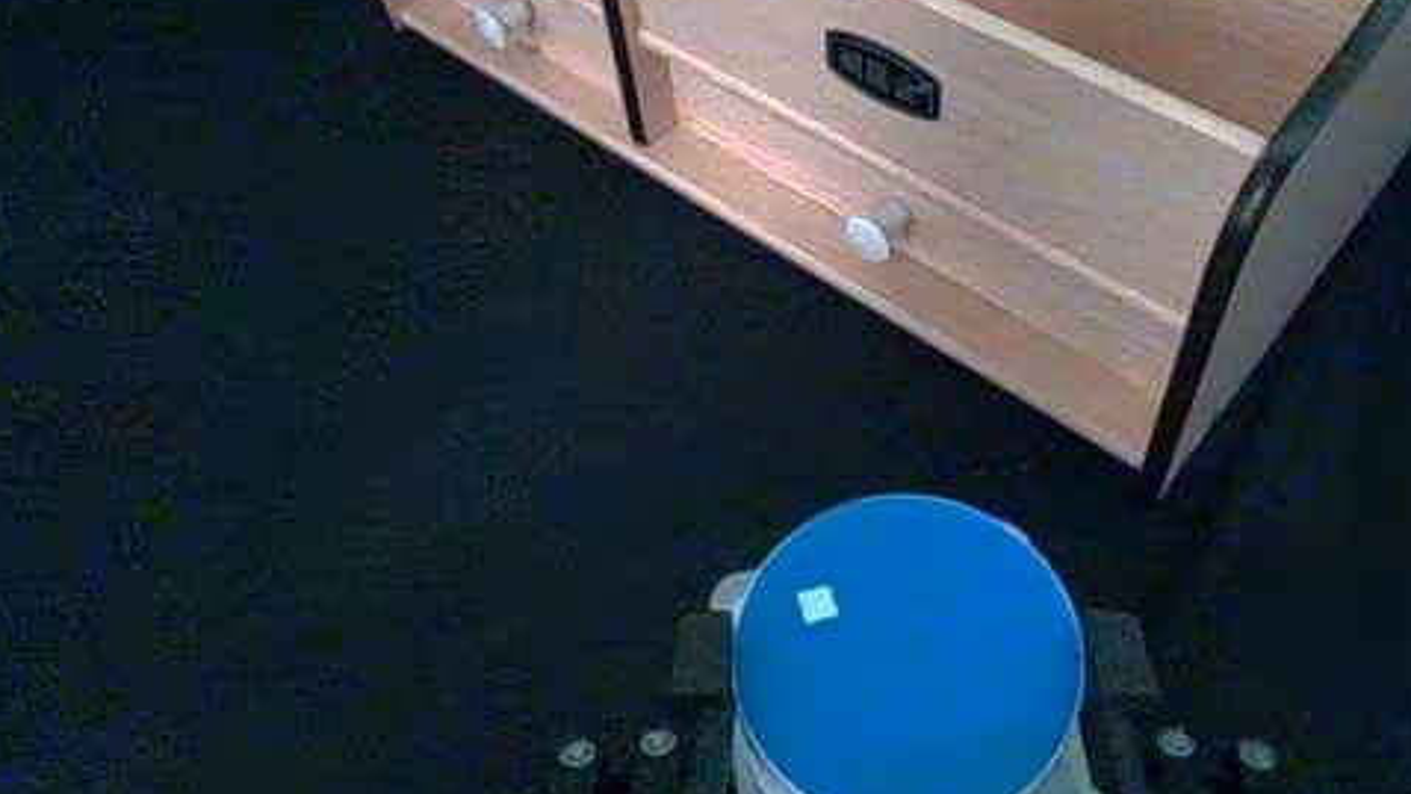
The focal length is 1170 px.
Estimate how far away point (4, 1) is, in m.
0.385
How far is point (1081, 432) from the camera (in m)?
0.259
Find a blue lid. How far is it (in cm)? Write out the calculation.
Position in the image: (910, 647)
Opposite edges: (736, 664), (1081, 664)
Span in the image = 1081 - 736 = 345 px
True span ~ 4.4 cm
Depth = focal length * true span / span in the image = 1170 * 4.4 / 345 = 14.9 cm
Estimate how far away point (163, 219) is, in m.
0.317
